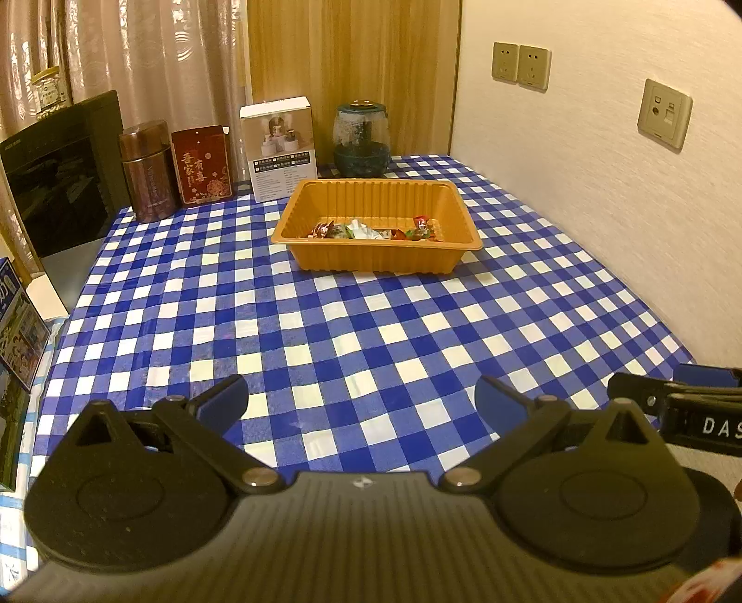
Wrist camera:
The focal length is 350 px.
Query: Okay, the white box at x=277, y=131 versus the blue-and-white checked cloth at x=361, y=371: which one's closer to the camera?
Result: the blue-and-white checked cloth
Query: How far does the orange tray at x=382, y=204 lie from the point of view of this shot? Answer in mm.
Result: 596 millimeters
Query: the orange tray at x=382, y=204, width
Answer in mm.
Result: 274 millimeters
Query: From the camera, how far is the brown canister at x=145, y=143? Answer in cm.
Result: 52.8 centimeters
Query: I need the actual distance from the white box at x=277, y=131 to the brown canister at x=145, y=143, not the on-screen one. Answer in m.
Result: 0.267 meters
